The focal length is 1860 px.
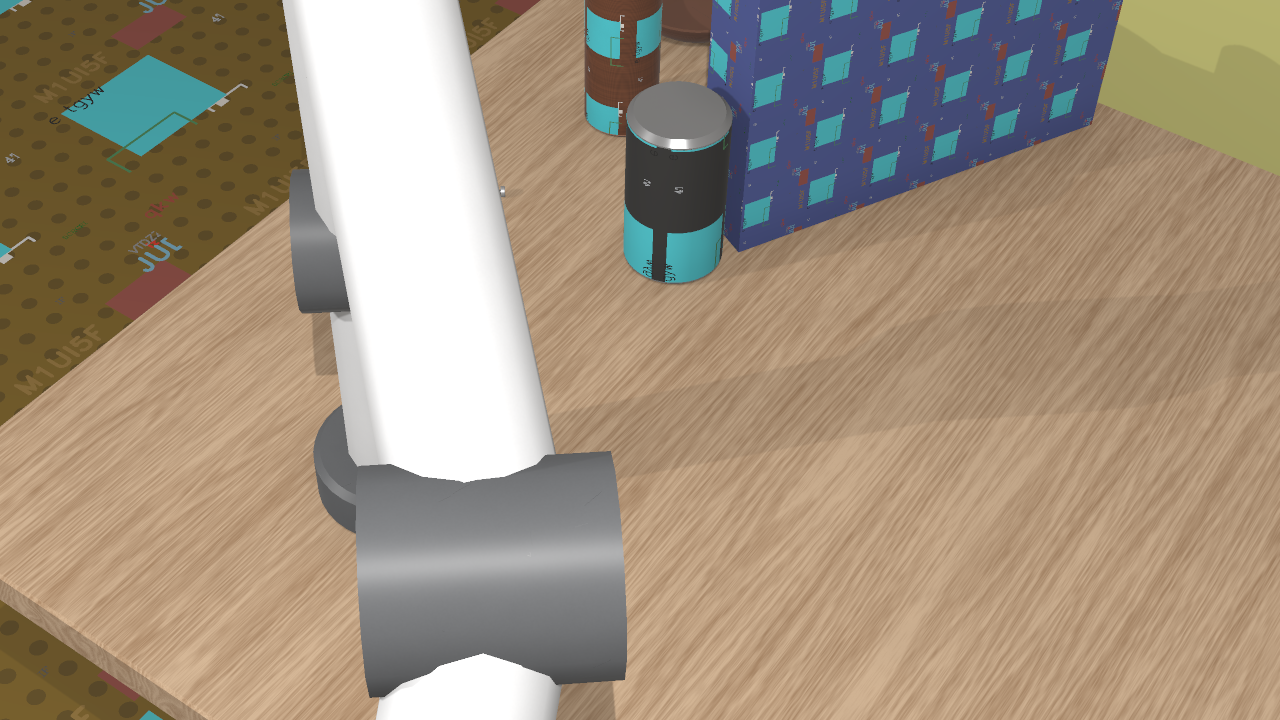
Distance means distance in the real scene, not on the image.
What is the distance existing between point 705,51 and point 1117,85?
1.712 feet

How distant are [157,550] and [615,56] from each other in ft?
1.507

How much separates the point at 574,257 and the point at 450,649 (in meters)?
0.694

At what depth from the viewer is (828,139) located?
3.986ft

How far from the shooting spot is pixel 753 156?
1.189 metres

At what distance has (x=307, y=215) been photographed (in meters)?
0.925

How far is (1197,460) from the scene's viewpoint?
1129 mm

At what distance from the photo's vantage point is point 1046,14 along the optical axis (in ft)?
4.071

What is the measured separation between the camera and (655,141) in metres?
1.140

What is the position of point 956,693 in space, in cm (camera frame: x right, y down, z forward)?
(17.1, 18.1, 100.9)

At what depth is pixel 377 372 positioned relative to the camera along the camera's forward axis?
59.5 cm

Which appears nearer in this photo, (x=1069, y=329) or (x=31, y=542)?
(x=31, y=542)

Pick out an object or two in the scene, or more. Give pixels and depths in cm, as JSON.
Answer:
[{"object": "can", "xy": [676, 181], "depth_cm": 115.6}]

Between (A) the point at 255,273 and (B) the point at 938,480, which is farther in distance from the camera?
(A) the point at 255,273

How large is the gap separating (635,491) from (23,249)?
55.00 inches

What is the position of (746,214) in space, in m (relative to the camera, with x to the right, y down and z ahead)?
(0.070, -0.096, 1.224)

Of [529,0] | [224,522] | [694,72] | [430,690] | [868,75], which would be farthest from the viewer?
[529,0]

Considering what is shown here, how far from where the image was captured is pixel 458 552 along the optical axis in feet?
1.839
